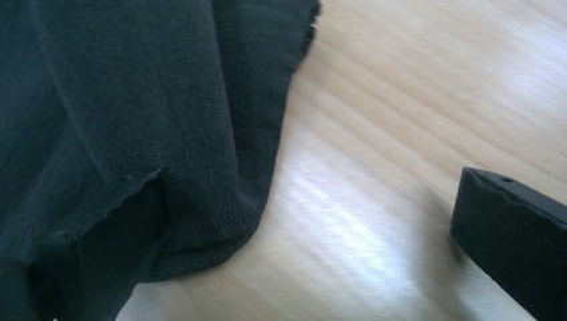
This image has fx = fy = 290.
In terms of depth, which comes first from the camera: the point at (391, 177) or the point at (506, 187)?
The point at (506, 187) is in front.
Let me know the depth of the point at (337, 178).
10.5 centimeters from the camera.
What's the depth of the point at (236, 277) in this frame?
9.1 centimeters.
Estimate the camera's range to the point at (347, 237).
Its depth is about 9.6 centimeters.
Check: the point at (389, 149) nearer than 5.1 centimeters to camera?
No
Please report the distance between the lens and the point at (281, 122).
That's 10.2 centimeters.
